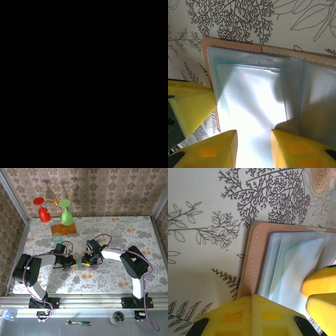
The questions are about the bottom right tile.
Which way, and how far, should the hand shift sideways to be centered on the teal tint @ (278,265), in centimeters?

2.0 cm to the right

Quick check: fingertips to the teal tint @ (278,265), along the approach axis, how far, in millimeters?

15 mm

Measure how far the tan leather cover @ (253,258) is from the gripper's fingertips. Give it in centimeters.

3.2 cm

